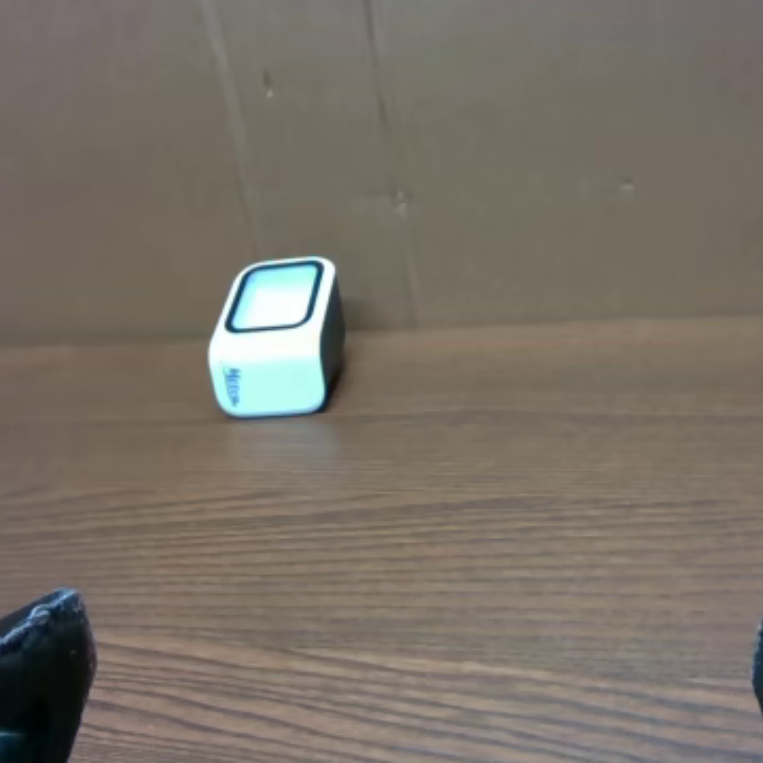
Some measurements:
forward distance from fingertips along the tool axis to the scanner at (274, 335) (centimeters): 41.8
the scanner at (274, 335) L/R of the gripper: left
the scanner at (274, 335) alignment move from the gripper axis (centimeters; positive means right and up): [-11.4, -11.7]
